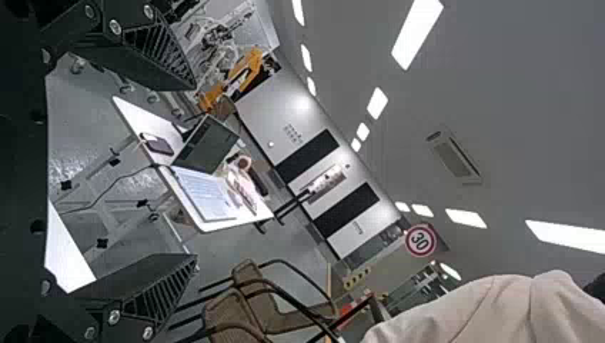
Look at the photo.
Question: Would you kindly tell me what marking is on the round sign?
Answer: It shows the number 30 in black on white, inside a red ring.

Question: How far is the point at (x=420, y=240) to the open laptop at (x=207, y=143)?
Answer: About 4.11 m

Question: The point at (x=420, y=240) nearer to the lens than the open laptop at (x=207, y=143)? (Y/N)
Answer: N

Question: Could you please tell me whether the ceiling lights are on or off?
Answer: The ceiling lights are switched on.

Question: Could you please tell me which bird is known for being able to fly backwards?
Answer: The hummingbird

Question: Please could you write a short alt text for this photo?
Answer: A tilted view from between dark gripper fingers of a workshop-like room with a white table, chairs and bright ceiling lights.

